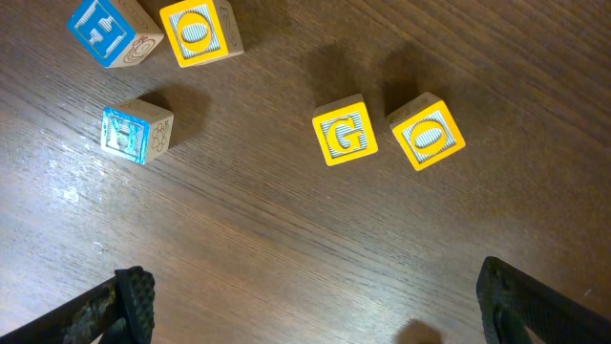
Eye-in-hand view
How far away does the point at x=368, y=100 sit from the point where this was shot (m)? A rough figure will do.
Answer: around 0.19 m
Which is at a greater distance from the camera, the point at x=506, y=301 or the point at x=52, y=211?
Answer: the point at x=52, y=211
Is the point at x=411, y=274 further back in the scene than the point at x=391, y=53? Yes or no?
Answer: yes
